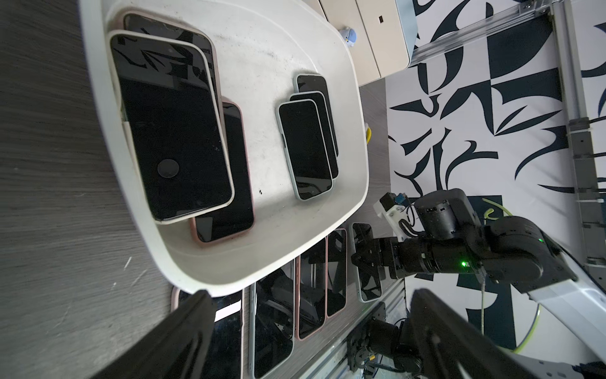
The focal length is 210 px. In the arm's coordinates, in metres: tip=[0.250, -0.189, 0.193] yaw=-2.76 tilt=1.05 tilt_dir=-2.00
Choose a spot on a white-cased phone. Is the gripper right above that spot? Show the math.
White-cased phone: at (170, 132)
Going straight down, the gripper lands at: (196, 270)
Error right in the picture ≈ -0.019 m
Error up in the picture ≈ 0.106 m
Picture right, in the arm's axes = (cos(yaw), sin(yaw)) = (cos(-2.76), sin(-2.76)) = (-0.928, -0.372)
Picture up, in the arm's axes = (-sin(yaw), cos(yaw)) = (0.372, -0.928)
Move = error right · picture right + error up · picture up = -0.019 · (-0.928, -0.372) + 0.106 · (0.372, -0.928) = (0.057, -0.091) m
New position = tip + move = (0.250, -0.189) + (0.057, -0.091) = (0.307, -0.280) m
Distance to move = √(0.057² + (-0.091)²) = 0.107 m
Lined up (within 0.02 m)? 0.107 ≥ 0.02, so no
